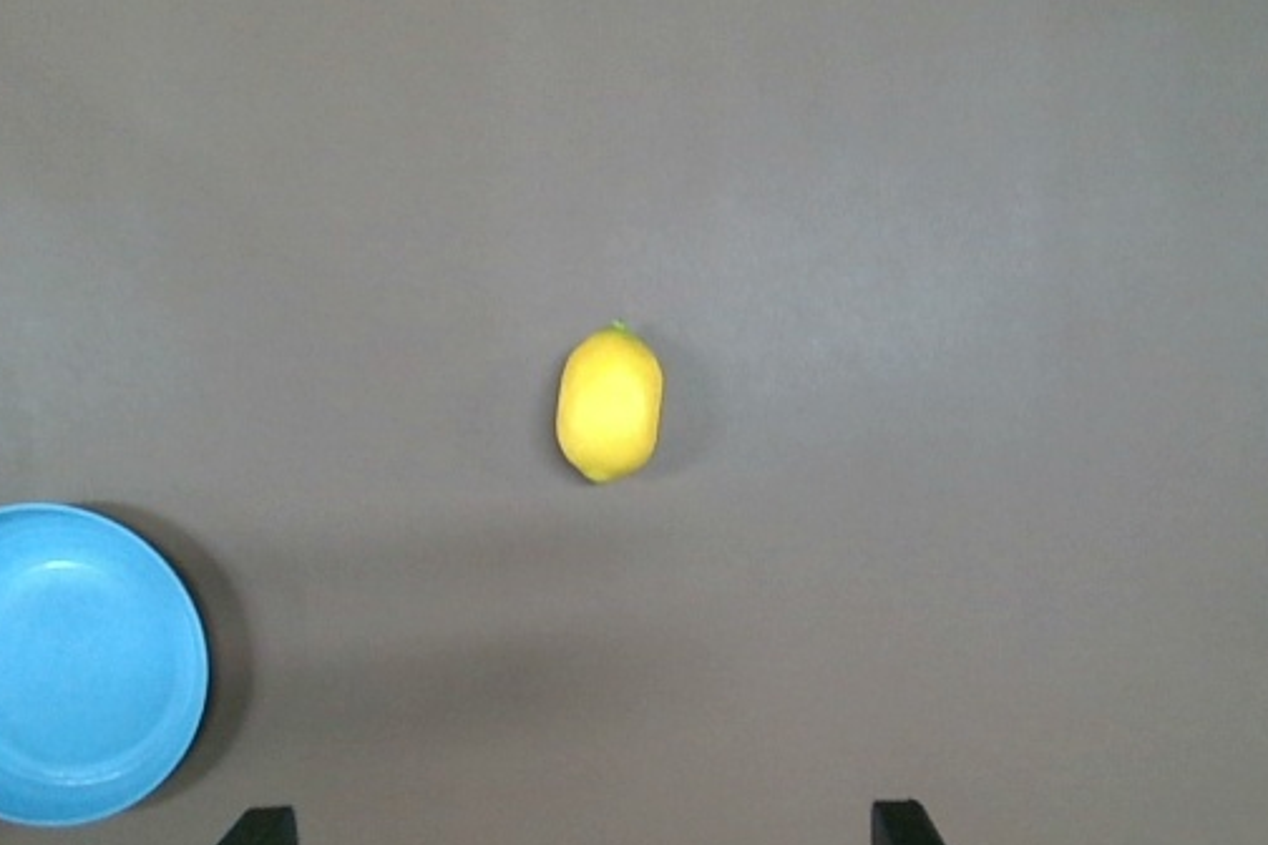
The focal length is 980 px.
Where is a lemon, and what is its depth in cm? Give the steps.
Location: (610, 396)
Endpoints: (603, 482), (615, 324)
Size in the image = √((615 - 603)² + (482 - 324)²) = 158 px
Physical size ≈ 8.9 cm
Distance = focal length · physical size / size in the image = 980 · 8.9 / 158 = 55.2 cm
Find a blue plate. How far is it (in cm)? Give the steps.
Location: (46, 672)
Endpoints: (45, 504), (45, 823)
Size in the image = 823 - 504 = 319 px
Physical size ≈ 19.7 cm
Distance = focal length · physical size / size in the image = 980 · 19.7 / 319 = 60.5 cm
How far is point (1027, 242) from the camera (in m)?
0.58
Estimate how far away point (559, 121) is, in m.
0.58
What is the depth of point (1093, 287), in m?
0.59
